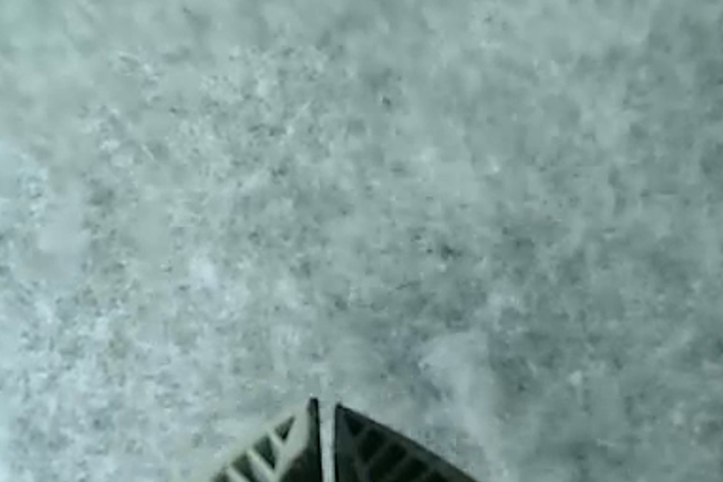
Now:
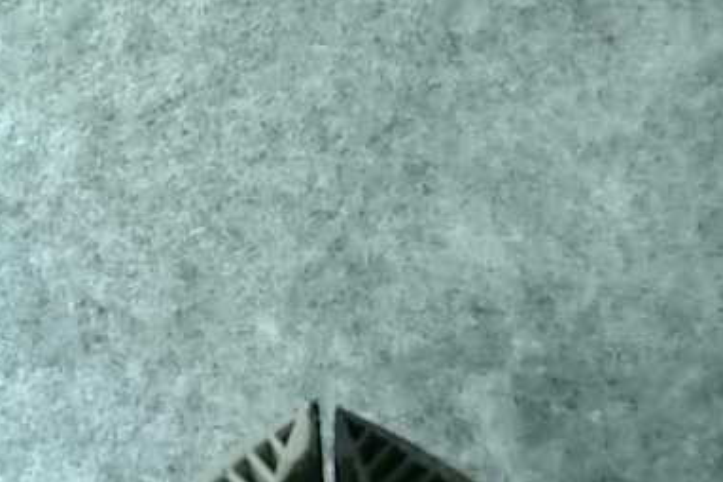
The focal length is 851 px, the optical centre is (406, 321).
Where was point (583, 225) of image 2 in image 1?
[570, 157]
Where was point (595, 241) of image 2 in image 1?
[583, 175]
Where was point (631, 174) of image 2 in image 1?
[627, 101]
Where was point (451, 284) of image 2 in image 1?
[416, 221]
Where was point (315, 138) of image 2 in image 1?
[249, 33]
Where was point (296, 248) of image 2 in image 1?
[231, 171]
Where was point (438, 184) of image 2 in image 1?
[401, 99]
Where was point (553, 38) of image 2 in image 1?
out of view
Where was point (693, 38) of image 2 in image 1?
out of view
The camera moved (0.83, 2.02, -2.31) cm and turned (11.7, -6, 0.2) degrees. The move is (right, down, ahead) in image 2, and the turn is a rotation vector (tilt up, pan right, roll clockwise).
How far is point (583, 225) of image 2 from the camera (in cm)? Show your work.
Match in image 1: (570, 157)
Lens distortion: small
Corrected for the turn = (570, 157) rotated by (-11.7, 6, -0.2) degrees = (661, 330)
Shift in y = 330 - 225 = 105 px
Pixels from centre = 330 - 321 = 9 px
Depth = (focal length · move down - pixels from centre · move ahead) / shift = (851 · 2.02 - 9 · (-2.31)) / 105 = (1719.02 - (-20.79)) / 105 = 1739.81 / 105 = 16.6 cm
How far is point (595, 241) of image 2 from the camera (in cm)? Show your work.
Match in image 1: (583, 175)
Lens distortion: small
Corrected for the turn = (583, 175) rotated by (-11.7, 6, -0.2) degrees = (675, 348)
Shift in y = 348 - 241 = 107 px
Pixels from centre = 348 - 321 = 27 px
Depth = (focal length · move down - pixels from centre · move ahead) / shift = (851 · 2.02 - 27 · (-2.31)) / 107 = (1719.02 - (-62.37)) / 107 = 1781.39 / 107 = 16.6 cm
